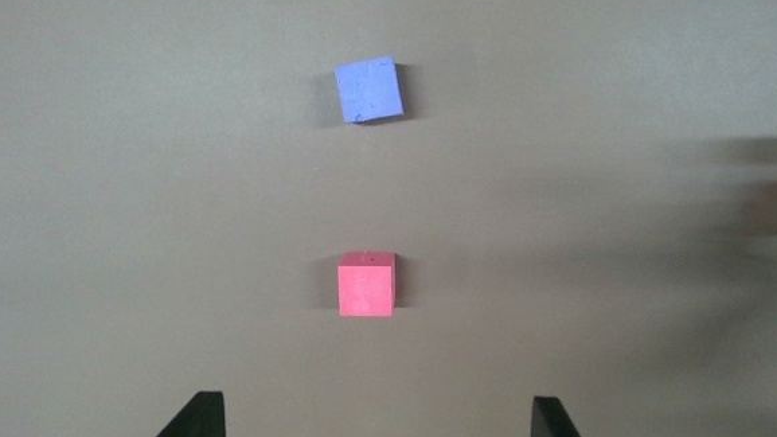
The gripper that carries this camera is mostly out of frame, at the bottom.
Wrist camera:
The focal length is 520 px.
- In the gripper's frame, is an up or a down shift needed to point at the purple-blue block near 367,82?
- It's up in the gripper's frame.
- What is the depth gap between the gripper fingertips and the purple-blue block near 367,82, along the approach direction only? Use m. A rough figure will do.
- The purple-blue block near 367,82 is 0.39 m ahead.
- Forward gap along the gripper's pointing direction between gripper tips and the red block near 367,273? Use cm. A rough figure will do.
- Something like 42 cm.
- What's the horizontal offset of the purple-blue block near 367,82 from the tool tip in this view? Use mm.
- 36 mm left, more or less.
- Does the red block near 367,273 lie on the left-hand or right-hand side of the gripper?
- Left.
